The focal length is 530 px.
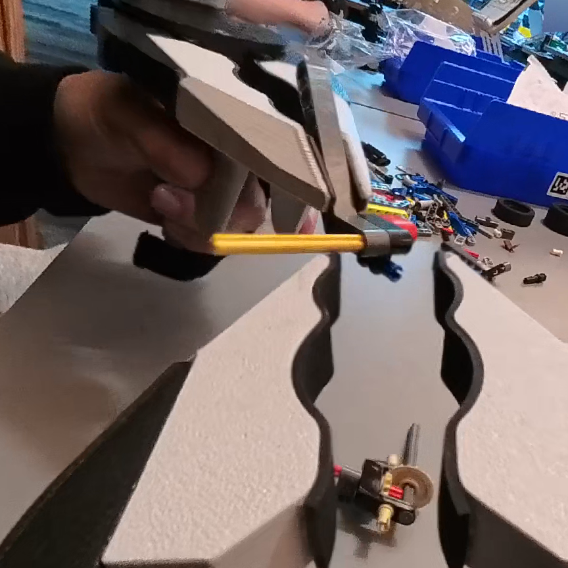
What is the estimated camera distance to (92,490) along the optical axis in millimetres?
76

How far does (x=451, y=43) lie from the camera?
95.4 centimetres

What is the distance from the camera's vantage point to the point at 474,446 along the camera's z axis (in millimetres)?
72

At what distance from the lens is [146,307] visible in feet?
0.988

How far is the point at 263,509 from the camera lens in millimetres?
69
